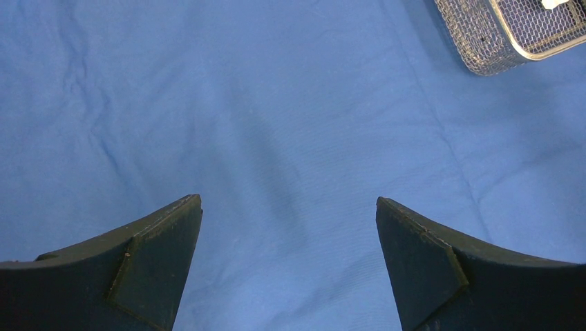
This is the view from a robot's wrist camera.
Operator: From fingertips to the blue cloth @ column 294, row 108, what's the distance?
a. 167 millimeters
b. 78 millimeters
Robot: a
